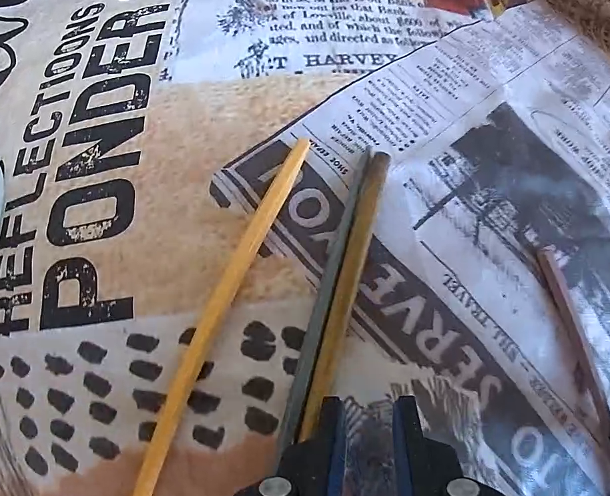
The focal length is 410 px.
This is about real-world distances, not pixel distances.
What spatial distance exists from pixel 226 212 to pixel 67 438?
0.10 m

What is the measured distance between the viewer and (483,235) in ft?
0.52

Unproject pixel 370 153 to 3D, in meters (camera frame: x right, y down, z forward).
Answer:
(0.026, -0.040, 0.169)

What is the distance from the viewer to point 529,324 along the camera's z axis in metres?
0.14

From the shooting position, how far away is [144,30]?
0.20 meters

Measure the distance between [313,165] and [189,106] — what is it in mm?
66

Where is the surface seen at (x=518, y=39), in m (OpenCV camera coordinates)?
(0.135, -0.148, 0.225)

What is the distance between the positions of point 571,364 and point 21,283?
0.23 metres

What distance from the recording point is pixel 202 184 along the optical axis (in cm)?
15.9

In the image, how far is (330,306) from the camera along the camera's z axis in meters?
0.14

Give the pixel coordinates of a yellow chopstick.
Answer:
(218, 309)

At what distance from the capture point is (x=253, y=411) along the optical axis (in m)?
0.13

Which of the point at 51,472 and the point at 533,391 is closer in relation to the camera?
the point at 51,472

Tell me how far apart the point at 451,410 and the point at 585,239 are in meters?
0.11

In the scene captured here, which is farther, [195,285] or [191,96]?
[191,96]

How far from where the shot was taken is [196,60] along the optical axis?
18.9 cm

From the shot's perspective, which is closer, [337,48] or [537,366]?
[537,366]

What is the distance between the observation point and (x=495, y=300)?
14.5cm
